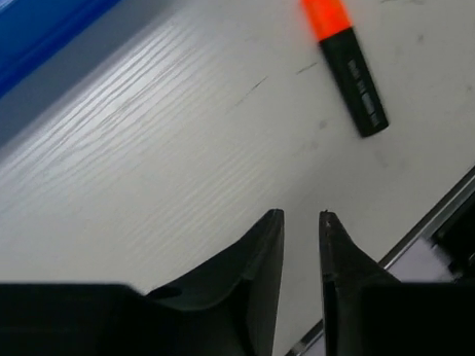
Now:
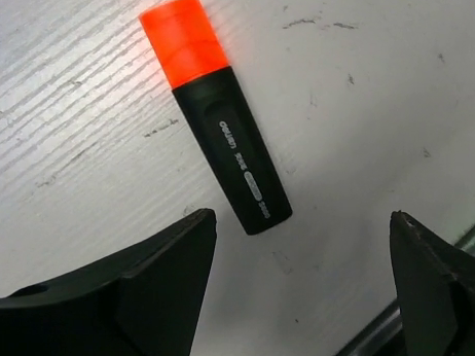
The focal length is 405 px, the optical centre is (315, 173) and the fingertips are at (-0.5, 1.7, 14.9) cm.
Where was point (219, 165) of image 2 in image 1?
[345, 91]
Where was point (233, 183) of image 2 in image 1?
[354, 103]
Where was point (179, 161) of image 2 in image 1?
[318, 90]
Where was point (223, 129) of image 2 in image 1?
[350, 66]
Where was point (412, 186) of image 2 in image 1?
[462, 109]
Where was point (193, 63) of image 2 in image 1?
[330, 25]
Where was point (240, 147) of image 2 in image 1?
[362, 77]
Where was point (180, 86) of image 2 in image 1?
[323, 40]
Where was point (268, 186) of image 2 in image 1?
[376, 104]
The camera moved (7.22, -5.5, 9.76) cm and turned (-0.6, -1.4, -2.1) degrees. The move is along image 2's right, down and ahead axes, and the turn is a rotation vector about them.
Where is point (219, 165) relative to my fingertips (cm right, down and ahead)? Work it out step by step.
In image 1: (345, 91)
Lens distortion: small
Corrected for the turn = (345, 91) rotated by (0.6, 1.4, 2.1) degrees = (358, 88)
Disparity in x = 358 - 219 = 139 px
Pixels from centre = 358 - 315 = 43 px
Depth = (focal length * move right - pixels from centre * move ahead) / disparity = (405 * 7.22 - 43 * 9.76) / 139 = (2924.1 - 419.68) / 139 = 2504.42 / 139 = 18.0 cm
Right of the camera = (x - centre x) * depth / focal length = (219 - 315) * 18.0 / 405 = -4.3 cm
Down from the camera = (y - centre y) * depth / focal length = (165 - 173) * 18.0 / 405 = -0.4 cm
Offset = (right, down, depth) - fingertips = (-4.3, -0.4, 18.0) - (-0.5, 1.7, 14.9) = (-3.8, -2.1, 3.1) cm
Between the fingers? no
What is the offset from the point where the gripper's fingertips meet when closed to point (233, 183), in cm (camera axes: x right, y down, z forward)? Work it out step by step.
In image 1: (354, 103)
Lens distortion: small
Corrected for the turn = (354, 103) rotated by (0.6, 1.4, 2.1) degrees = (367, 100)
Disparity in x = 367 - 233 = 134 px
Pixels from centre = 367 - 315 = 52 px
Depth = (focal length * move right - pixels from centre * move ahead) / disparity = (405 * 7.22 - 52 * 9.76) / 134 = (2924.1 - 507.52) / 134 = 2416.58 / 134 = 18.0 cm
Right of the camera = (x - centre x) * depth / focal length = (233 - 315) * 18.0 / 405 = -3.6 cm
Down from the camera = (y - centre y) * depth / focal length = (183 - 173) * 18.0 / 405 = 0.4 cm
Offset = (right, down, depth) - fingertips = (-3.6, 0.4, 18.0) - (-0.5, 1.7, 14.9) = (-3.1, -1.3, 3.1) cm
Between the fingers? no
